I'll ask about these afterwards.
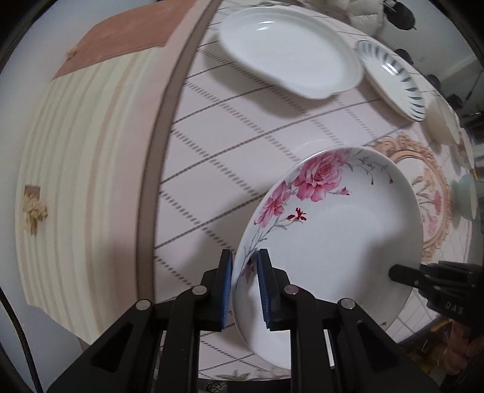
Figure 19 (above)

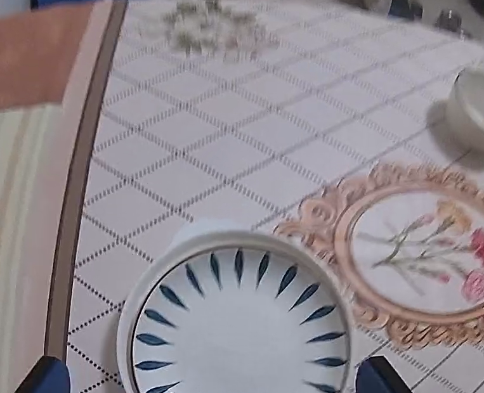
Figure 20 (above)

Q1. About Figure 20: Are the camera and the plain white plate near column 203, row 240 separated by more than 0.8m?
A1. no

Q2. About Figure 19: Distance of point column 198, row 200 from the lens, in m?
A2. 0.176

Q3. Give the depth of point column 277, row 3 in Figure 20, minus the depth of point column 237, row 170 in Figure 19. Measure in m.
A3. 0.368

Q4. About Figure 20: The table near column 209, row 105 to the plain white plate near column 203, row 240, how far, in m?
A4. 0.189

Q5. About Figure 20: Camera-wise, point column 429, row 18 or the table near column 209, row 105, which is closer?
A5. table near column 209, row 105

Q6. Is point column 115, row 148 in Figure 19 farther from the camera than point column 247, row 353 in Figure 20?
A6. no

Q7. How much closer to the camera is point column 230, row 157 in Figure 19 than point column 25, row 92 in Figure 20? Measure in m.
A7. 0.265

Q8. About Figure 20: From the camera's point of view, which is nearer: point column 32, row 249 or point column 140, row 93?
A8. point column 32, row 249

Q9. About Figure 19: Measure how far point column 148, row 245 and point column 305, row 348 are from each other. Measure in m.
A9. 0.173

